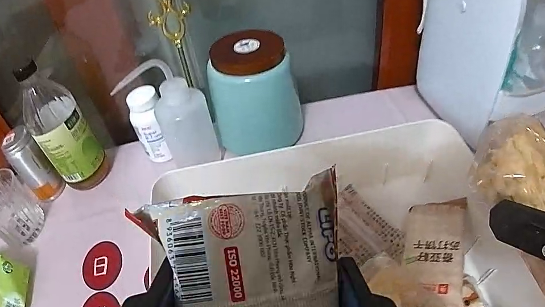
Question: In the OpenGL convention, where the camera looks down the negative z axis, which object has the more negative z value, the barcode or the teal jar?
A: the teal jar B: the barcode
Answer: A

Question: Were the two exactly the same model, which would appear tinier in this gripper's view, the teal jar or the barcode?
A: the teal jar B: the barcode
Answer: A

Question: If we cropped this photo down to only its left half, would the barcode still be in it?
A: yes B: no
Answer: A

